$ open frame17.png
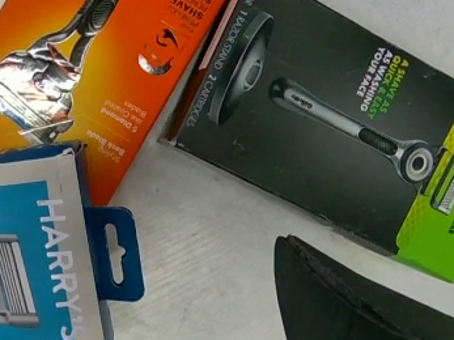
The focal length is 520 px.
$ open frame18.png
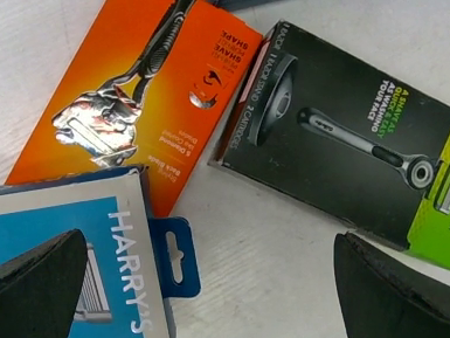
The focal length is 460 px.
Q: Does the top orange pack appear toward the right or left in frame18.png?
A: left
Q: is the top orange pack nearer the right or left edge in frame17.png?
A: left
